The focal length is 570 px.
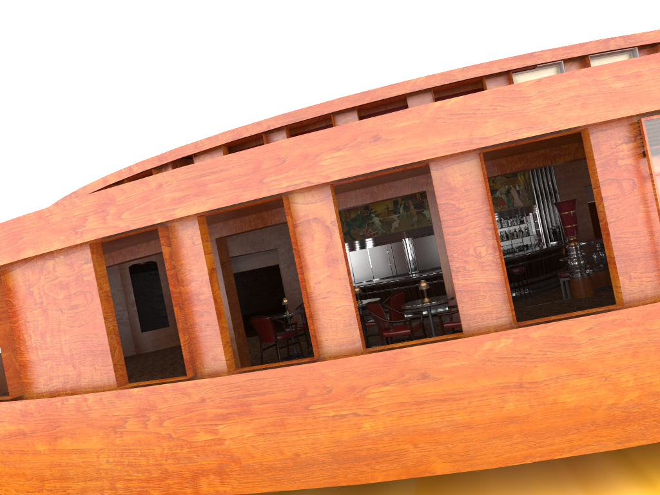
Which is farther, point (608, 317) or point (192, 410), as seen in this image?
point (192, 410)

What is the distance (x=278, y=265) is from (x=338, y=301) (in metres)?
25.2

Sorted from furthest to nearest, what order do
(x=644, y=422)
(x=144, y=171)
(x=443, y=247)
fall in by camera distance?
(x=144, y=171)
(x=443, y=247)
(x=644, y=422)

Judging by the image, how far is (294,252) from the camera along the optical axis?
493cm

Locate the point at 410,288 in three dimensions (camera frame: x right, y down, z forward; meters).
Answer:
(1.96, 0.81, 13.97)

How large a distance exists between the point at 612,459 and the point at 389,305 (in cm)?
339

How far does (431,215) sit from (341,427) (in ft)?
11.0

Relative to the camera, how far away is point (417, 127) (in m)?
4.60

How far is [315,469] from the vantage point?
16.0 feet

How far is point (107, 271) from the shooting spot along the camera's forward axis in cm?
1492

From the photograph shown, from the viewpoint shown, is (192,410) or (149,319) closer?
(192,410)

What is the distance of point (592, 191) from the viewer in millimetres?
16857

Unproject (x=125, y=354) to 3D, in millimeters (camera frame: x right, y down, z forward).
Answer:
(-5339, 2576, 14912)

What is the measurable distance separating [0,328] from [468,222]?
5.22 metres

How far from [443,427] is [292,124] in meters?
4.65

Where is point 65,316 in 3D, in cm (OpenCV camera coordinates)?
(-279, 65, 603)

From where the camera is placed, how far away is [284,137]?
26.0 feet

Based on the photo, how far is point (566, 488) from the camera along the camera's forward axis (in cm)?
492

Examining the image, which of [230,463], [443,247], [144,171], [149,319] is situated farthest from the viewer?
[149,319]

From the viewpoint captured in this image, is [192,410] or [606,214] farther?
[192,410]

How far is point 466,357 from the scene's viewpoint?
15.0 feet

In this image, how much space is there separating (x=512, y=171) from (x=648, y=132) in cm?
259

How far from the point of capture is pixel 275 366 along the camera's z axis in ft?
16.9
